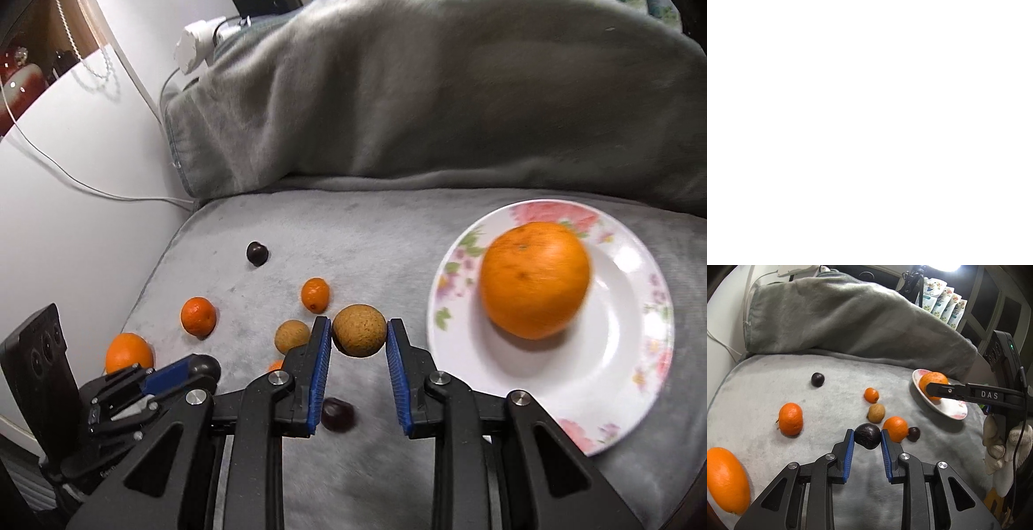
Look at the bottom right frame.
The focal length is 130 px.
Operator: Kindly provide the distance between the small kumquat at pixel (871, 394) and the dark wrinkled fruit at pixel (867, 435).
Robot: Close to 11.1 cm.
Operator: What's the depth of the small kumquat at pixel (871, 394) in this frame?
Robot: Estimated at 21.4 cm.
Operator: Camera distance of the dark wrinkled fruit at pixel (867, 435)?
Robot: Maybe 11.1 cm.
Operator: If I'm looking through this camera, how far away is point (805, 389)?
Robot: 19.7 cm from the camera.
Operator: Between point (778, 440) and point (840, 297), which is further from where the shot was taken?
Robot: Point (840, 297) is further away.
